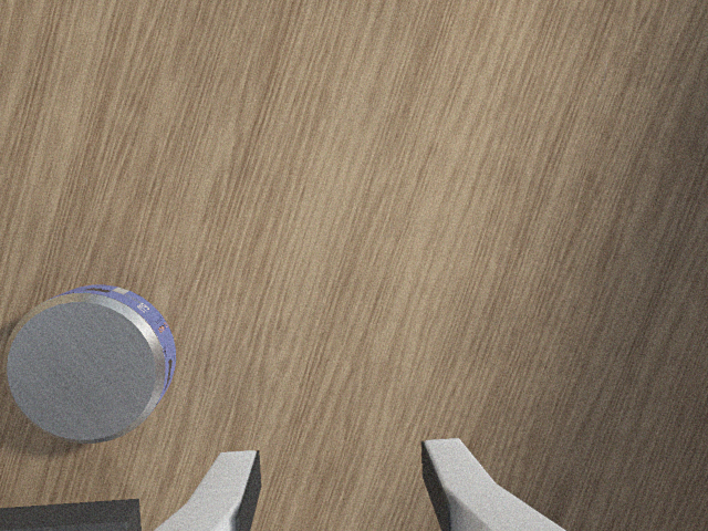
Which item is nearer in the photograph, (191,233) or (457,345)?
(191,233)

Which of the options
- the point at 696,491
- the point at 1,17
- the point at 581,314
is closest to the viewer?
the point at 1,17

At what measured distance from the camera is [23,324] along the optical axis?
29.4cm

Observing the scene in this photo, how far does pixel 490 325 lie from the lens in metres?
0.354

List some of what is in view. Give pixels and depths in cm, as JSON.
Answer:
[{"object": "can", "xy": [90, 363], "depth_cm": 30.0}]

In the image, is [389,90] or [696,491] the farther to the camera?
[696,491]

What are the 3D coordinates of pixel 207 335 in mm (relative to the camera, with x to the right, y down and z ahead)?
(-89, 43, 339)

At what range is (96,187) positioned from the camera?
32.2cm

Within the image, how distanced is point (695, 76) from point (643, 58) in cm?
3.6

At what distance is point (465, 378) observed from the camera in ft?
1.172

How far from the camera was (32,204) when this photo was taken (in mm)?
320

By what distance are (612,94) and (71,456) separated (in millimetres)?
398

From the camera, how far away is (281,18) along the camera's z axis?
1.044ft

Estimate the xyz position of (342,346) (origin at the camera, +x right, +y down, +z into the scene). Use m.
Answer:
(-0.007, 0.051, 0.347)

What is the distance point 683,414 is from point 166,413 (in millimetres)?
338

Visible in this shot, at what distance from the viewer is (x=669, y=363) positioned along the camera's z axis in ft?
1.209

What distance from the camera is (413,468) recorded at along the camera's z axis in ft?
1.188

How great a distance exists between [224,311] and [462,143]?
177 mm
